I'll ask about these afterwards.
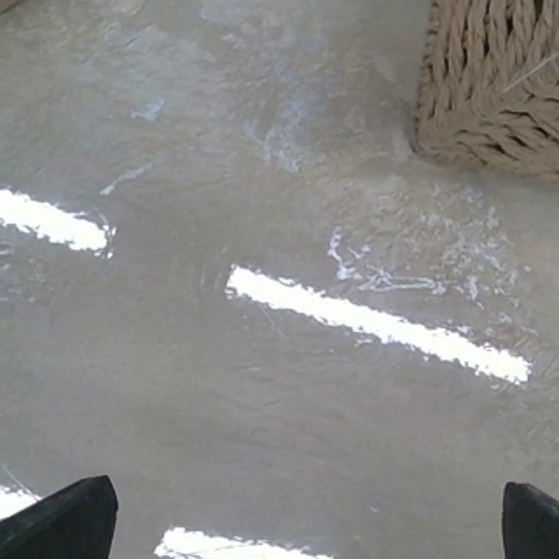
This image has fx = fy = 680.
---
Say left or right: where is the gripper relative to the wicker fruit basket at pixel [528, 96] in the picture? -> left
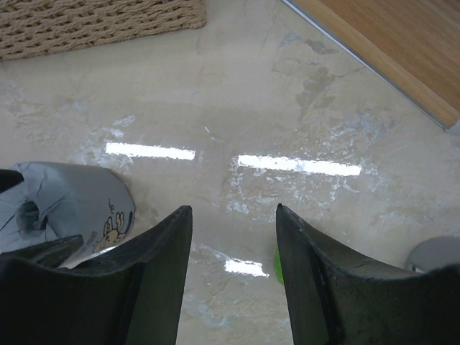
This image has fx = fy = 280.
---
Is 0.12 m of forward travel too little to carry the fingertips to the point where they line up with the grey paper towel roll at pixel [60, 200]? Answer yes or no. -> no
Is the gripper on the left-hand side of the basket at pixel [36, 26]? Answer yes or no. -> no
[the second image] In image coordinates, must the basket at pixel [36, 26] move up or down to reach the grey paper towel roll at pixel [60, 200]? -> down
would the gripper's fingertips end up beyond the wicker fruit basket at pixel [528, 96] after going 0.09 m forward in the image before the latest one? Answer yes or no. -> no
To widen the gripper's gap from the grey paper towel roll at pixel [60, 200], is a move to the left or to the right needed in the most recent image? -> right
